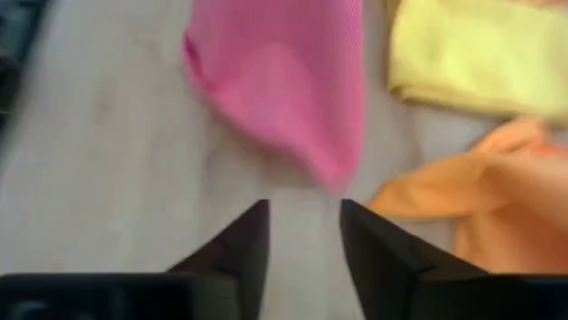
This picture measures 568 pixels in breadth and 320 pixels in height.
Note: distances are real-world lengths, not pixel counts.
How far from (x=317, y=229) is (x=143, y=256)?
127 millimetres

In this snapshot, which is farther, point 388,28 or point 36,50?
point 388,28

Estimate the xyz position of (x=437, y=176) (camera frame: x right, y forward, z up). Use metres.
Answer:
(0.113, 0.219, -0.012)

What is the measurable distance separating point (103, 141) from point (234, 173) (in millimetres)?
105

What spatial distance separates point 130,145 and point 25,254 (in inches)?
3.85

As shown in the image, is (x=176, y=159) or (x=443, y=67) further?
(x=443, y=67)

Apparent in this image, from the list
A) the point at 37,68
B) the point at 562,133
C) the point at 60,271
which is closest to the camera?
the point at 60,271

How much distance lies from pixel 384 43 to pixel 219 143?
0.654 ft

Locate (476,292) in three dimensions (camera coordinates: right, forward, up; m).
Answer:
(0.031, 0.047, -0.021)

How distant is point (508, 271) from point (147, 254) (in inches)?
10.15

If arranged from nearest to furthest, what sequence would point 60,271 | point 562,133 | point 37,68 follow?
point 60,271 → point 37,68 → point 562,133

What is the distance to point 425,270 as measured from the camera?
0.199 feet

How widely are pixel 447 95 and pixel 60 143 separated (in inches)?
13.01

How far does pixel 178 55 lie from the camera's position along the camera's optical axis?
10.51 inches

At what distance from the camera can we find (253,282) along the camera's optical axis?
0.086 m

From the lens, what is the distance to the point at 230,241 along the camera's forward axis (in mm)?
71

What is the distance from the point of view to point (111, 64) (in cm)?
25.5

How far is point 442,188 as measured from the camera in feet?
0.735

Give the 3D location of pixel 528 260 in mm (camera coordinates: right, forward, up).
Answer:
(175, 212, -72)

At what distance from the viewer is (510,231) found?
0.216m

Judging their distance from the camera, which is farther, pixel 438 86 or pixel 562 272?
pixel 438 86

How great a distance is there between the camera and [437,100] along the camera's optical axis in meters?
0.274

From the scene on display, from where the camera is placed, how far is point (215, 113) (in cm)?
25.1
